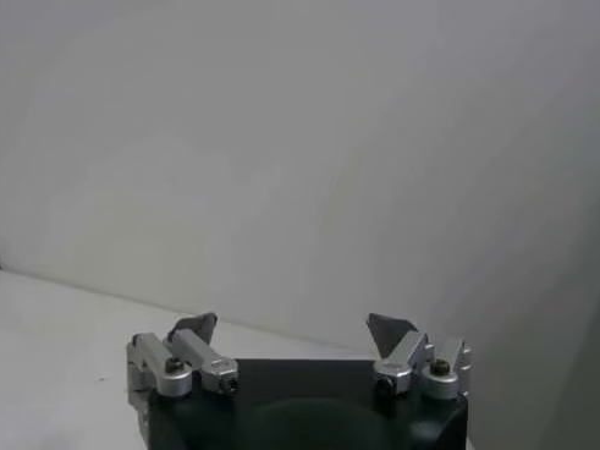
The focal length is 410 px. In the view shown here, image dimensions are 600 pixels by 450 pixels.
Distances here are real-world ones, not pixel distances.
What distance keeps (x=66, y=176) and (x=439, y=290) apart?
1.769 ft

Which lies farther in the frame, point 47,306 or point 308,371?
point 47,306

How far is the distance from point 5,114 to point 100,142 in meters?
0.149

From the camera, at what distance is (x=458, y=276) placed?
0.543m

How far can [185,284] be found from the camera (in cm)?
56.6

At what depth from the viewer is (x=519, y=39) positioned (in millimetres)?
498

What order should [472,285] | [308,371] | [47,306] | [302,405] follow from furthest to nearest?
[472,285], [47,306], [308,371], [302,405]

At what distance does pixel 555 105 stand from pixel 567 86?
2.5cm

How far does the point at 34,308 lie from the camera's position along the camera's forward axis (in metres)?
0.476

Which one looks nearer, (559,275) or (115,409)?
(115,409)

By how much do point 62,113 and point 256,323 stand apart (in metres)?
0.400

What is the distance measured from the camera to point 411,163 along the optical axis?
1.727ft

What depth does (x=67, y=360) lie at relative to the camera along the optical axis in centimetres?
38.8

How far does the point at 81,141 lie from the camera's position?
548 millimetres

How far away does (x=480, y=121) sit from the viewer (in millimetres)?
514

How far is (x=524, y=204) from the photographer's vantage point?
0.525 m

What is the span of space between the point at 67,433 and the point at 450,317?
1.502 feet

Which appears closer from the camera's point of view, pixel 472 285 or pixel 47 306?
pixel 47 306

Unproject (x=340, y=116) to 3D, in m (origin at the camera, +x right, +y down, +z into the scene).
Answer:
(0.051, -0.138, 0.523)

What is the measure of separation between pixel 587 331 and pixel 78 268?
0.702m

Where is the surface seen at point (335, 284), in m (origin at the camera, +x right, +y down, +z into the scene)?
(0.047, 0.081, 0.554)

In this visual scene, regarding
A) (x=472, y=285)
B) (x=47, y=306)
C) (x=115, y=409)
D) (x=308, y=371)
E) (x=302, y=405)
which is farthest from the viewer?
(x=472, y=285)

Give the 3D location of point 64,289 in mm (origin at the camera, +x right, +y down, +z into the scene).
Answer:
(-333, 90, 548)
